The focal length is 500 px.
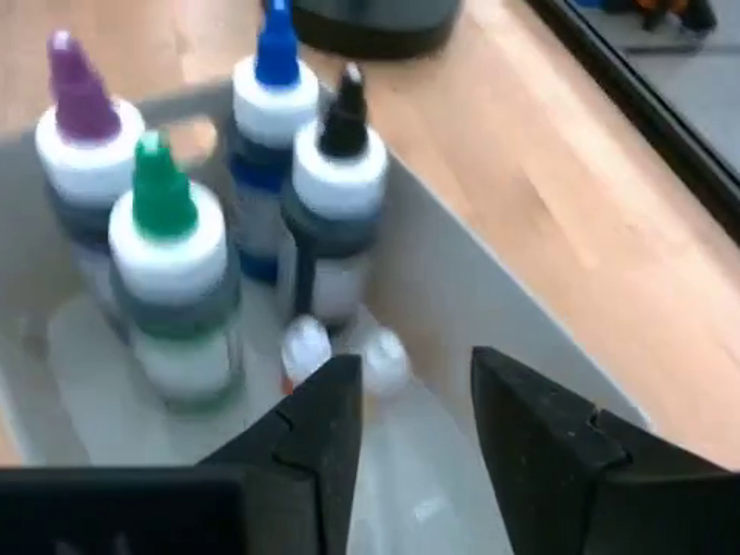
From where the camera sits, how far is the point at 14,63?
0.29m

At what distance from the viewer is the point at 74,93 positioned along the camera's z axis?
11.3cm

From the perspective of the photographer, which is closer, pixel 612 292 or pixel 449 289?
pixel 449 289

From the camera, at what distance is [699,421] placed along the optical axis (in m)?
0.23

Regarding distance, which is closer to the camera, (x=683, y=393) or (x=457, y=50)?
(x=683, y=393)

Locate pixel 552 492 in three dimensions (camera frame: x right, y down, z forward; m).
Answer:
(0.026, 0.030, 0.069)

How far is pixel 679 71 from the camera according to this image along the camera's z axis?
2177 millimetres

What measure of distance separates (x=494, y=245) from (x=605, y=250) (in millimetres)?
68

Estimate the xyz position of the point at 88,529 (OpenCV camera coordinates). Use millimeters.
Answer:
(-21, 19, 36)

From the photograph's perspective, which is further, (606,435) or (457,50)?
(457,50)

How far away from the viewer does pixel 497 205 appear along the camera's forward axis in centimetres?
29.0

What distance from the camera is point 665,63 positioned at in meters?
2.19

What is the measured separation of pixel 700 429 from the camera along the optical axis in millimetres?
227

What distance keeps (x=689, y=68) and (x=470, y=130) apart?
8.117 ft

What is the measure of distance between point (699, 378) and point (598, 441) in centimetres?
22.5

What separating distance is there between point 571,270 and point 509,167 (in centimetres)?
8.0

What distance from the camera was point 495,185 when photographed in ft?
0.98

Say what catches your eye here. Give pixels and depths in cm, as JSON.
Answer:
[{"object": "tiny white-capped orange bottle", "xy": [307, 350], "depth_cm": 17.0}]
